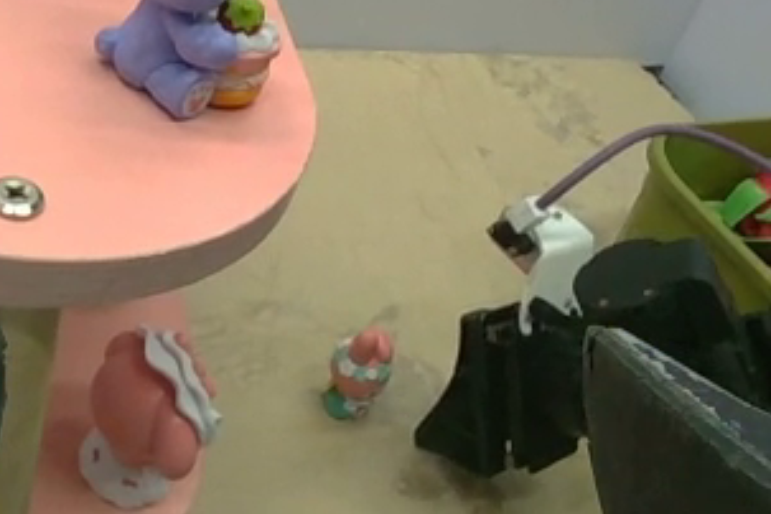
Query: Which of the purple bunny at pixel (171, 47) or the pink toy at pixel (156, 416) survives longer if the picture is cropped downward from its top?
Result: The pink toy
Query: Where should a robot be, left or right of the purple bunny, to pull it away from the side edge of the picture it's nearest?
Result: Right
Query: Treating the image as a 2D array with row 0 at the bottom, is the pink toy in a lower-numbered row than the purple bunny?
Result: Yes
